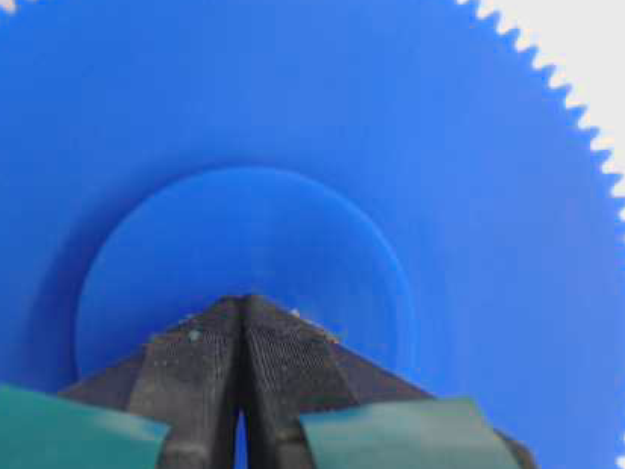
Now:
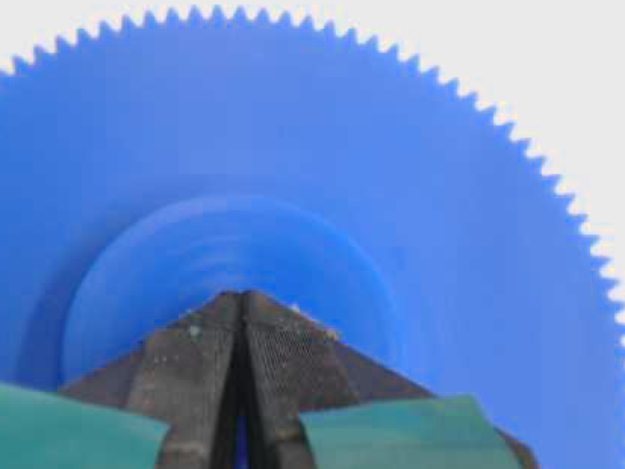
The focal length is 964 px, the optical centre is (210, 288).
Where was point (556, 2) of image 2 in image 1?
out of view
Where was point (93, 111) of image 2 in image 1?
out of view
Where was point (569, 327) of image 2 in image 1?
out of view
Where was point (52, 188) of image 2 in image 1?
out of view
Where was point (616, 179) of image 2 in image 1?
out of view
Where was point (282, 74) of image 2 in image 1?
out of view
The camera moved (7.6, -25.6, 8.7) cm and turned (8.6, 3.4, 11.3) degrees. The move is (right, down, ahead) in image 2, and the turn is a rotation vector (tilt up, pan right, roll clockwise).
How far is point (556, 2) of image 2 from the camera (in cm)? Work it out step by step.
In image 1: out of view, so can't triangulate
Depth by eye ≈ 14.6 cm
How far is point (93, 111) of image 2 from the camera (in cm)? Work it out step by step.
In image 1: out of view, so can't triangulate
Depth by eye ≈ 15.8 cm
